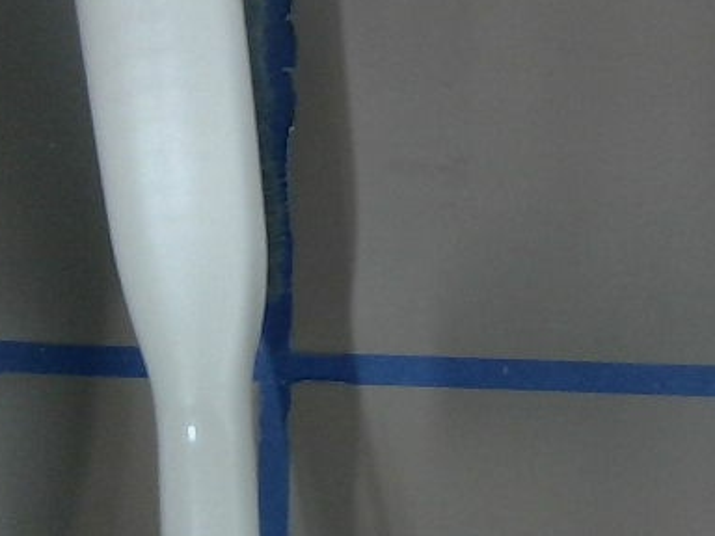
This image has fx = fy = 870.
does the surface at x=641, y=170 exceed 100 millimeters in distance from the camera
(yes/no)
Yes
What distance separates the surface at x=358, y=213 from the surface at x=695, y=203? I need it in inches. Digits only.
4.0
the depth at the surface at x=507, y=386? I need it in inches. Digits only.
10.6
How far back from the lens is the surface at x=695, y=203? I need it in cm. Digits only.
26.0
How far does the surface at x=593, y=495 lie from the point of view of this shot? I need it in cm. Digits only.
27.2
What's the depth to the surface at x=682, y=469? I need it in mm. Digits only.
270
